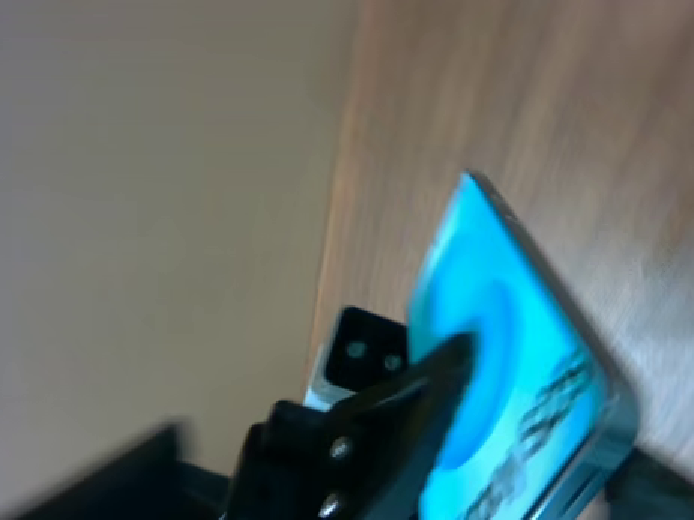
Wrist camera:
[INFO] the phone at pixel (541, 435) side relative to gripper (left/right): Right.
